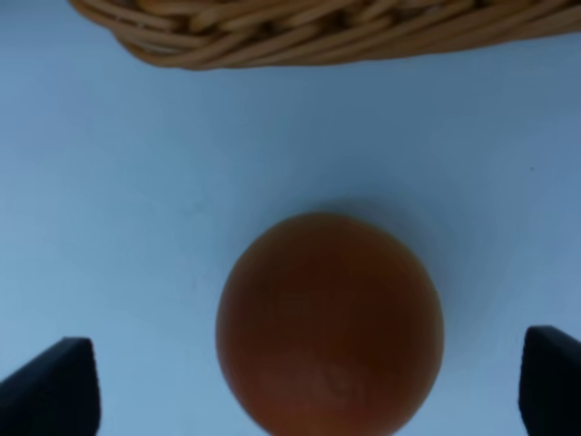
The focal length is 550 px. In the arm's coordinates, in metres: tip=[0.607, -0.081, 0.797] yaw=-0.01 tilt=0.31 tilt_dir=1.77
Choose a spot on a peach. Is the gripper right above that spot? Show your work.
Peach: at (331, 322)
Where the gripper would land: (312, 339)
Offset right in the image ≈ 0.005 m
Offset up in the image ≈ 0.004 m
Image right, in the arm's axes = (cos(yaw), sin(yaw)) = (cos(-0.01), sin(-0.01)) = (1.000, -0.010)
Image up, in the arm's axes = (-sin(yaw), cos(yaw)) = (0.010, 1.000)
Move = offset right · image right + offset up · image up = 0.005 · (1.000, -0.010) + 0.004 · (0.010, 1.000) = (0.005, 0.004) m
Target = tip + move = (0.607, -0.081) + (0.005, 0.004) = (0.612, -0.077) m
Distance to move = √(0.005² + 0.004²) = 0.006 m
Lined up (within 0.02 m)? 0.006 < 0.02, so yes
